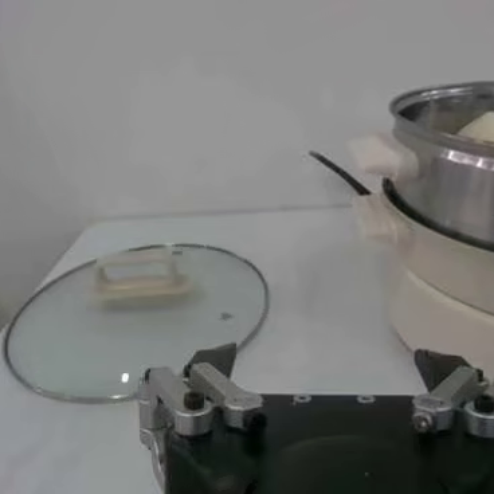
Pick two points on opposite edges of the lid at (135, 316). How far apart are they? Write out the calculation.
True size ≈ 27.3 cm
Opposite edges: (15, 374), (249, 263)
Size in the image = √((249 - 15)² + (374 - 263)²) = 259 px
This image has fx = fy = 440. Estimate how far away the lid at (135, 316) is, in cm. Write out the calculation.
Distance = focal length × true size / size in the image = 440 × 27.3 / 259 = 46.4 cm
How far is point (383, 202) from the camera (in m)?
0.396
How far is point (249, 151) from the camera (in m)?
0.671
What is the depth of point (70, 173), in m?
0.669
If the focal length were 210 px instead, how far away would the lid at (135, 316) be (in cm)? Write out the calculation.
Distance = focal length × true size / size in the image = 210 × 27.3 / 259 = 22.1 cm
